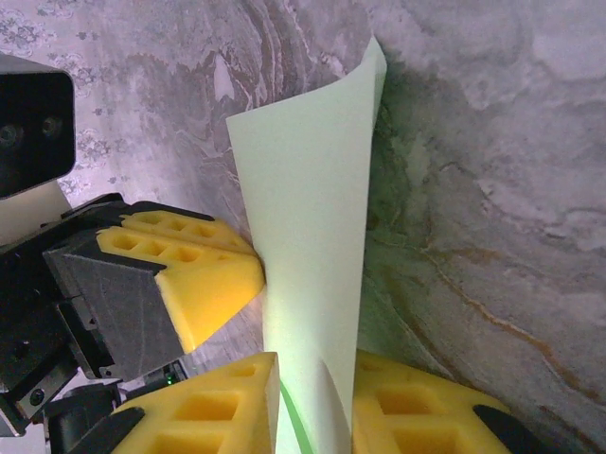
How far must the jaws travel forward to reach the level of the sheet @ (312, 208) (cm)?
Roughly 1.7 cm
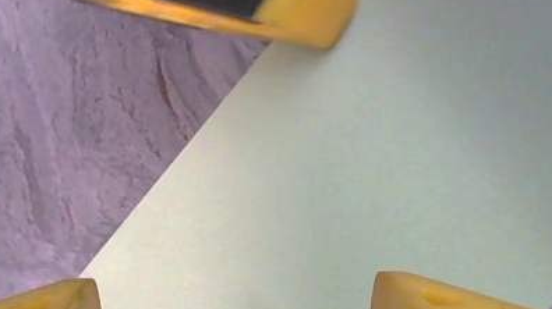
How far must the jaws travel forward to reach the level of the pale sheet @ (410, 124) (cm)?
Roughly 7.4 cm
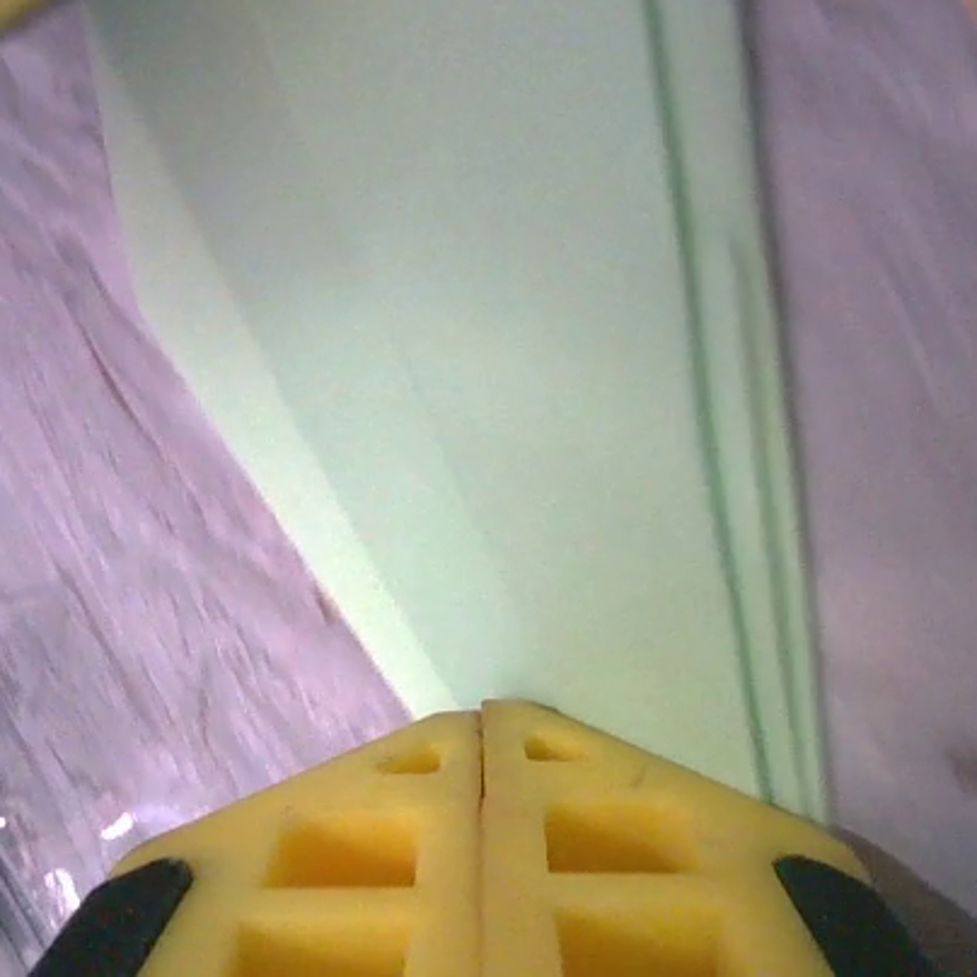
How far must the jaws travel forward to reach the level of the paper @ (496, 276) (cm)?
Roughly 1.0 cm
